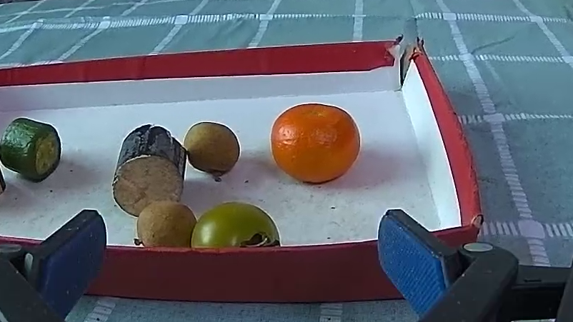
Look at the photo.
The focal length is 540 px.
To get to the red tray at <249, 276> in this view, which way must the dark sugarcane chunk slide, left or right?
Right.
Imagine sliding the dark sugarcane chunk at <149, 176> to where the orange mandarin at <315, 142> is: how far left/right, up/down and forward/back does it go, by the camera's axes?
Right 7.8 centimetres, up 1.5 centimetres, forward 1.5 centimetres.
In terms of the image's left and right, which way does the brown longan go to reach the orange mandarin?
Right.
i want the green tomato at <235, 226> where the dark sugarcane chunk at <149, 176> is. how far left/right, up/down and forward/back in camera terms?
Left 4.0 centimetres, up 1.2 centimetres, forward 4.2 centimetres.
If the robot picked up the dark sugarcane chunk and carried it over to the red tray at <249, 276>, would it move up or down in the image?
Down.
